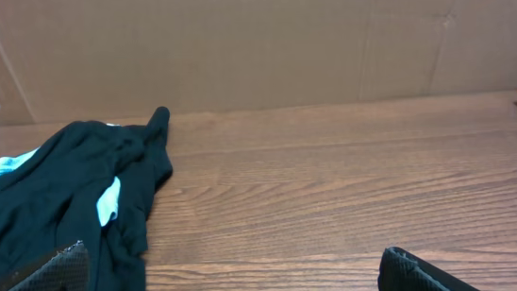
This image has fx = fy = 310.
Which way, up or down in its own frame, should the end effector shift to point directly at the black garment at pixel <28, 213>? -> down
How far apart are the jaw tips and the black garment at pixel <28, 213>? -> around 0.309 m
